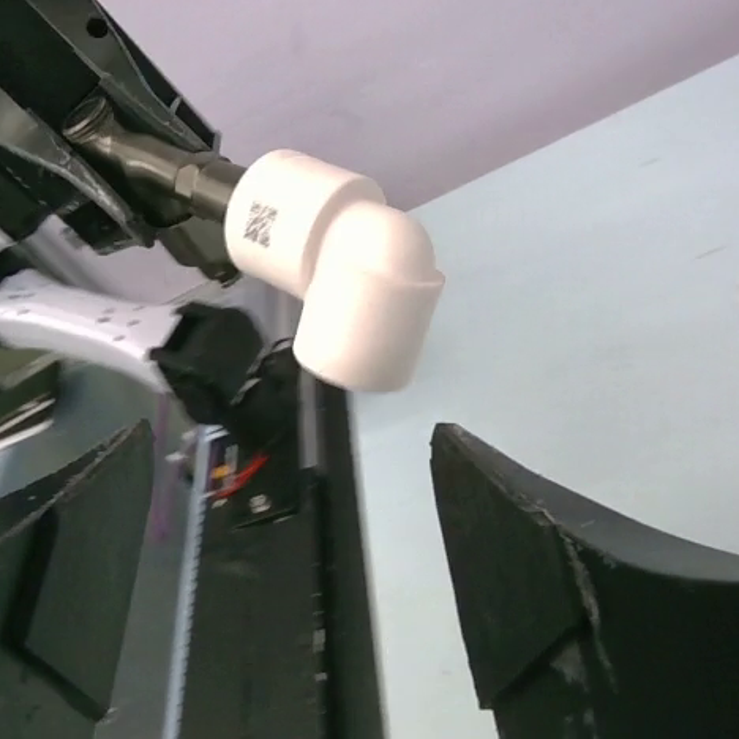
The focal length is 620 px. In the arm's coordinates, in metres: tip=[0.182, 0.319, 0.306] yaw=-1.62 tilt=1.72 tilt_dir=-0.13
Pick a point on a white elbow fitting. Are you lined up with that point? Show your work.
White elbow fitting: pixel (313, 229)
Where the gripper would land if lowered vertically: below the picture
Offset right in the picture ≈ 0.015 m
Offset up in the picture ≈ 0.065 m
Picture right, in the arm's axes = (cos(yaw), sin(yaw)) = (cos(-1.62), sin(-1.62)) = (-0.049, -0.999)
Picture up, in the arm's axes = (-sin(yaw), cos(yaw)) = (0.999, -0.049)
Move = offset right × picture right + offset up × picture up = 0.015 × (-0.049, -0.999) + 0.065 × (0.999, -0.049) = (0.064, -0.018) m
Goal = tip + move = (0.182, 0.319) + (0.064, -0.018) = (0.246, 0.301) m
Distance to move = √(0.064² + (-0.018)²) = 0.066 m
Lined up (within 0.02 m)? 0.066 ≥ 0.02, so no
